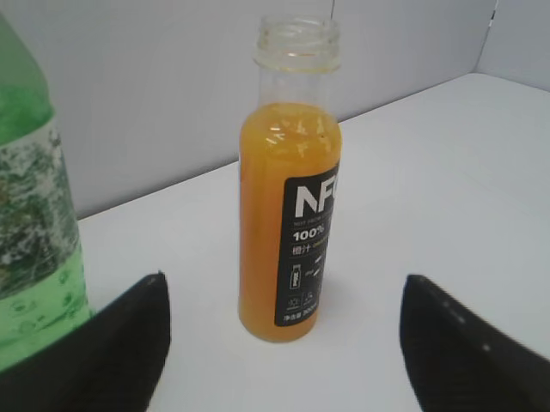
[INFO] left/right shift for the green bottle at (34, 232): left 8.8 cm
[INFO] remaining stroke from the jaw tips to the green bottle at (34, 232): 3.5 cm
[INFO] up-down alignment to the green bottle at (34, 232), tool frame: up 0.7 cm
